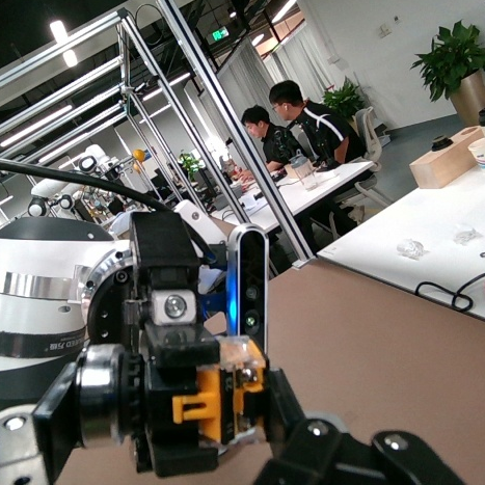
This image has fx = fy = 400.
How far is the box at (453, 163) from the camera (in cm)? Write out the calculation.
Physical size: about 9.7 cm
Edge pixels: (444, 148), (460, 174)
Size in pixels = sqrt((460 - 444)^2 + (174 - 148)^2) = 31 px
Depth = focal length * physical size / size in pixels = 400 * 9.7 / 31 = 125.2 cm
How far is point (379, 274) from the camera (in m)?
1.003
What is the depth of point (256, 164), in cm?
126.7
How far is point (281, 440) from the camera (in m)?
0.121
